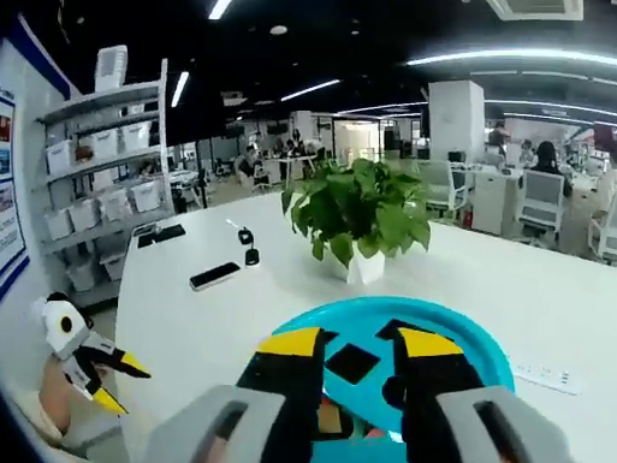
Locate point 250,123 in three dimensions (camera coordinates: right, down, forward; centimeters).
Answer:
(-165.0, -287.8, 629.2)

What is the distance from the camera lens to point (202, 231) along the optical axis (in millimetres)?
1187

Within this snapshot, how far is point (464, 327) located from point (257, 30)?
12.058 feet

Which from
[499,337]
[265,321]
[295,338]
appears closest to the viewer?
[295,338]

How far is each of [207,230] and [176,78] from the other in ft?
12.853

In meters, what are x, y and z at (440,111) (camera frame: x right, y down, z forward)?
(2.803, -2.629, 4.484)

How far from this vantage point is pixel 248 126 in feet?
20.580

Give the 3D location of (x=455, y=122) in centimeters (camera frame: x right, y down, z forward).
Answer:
(302.4, -231.4, 429.2)

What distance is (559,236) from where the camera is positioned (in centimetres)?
163.9

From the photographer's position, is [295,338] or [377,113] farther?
[377,113]

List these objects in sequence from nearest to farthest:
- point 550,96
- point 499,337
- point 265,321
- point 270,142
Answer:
point 499,337 → point 265,321 → point 550,96 → point 270,142

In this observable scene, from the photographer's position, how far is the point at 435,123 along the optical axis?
183.41 inches

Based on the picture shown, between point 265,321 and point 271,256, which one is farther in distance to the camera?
point 271,256

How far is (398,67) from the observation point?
12.128ft

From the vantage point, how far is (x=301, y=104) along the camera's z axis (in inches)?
225.12

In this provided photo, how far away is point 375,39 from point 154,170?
5223mm

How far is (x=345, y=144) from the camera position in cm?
581.3

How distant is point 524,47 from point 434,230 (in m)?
3.527

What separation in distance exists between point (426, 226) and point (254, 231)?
30.78 inches

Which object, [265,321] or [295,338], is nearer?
[295,338]

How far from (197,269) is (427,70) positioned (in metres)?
5.154

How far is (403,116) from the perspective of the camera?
5.182 metres

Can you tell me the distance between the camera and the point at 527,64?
2.442 metres
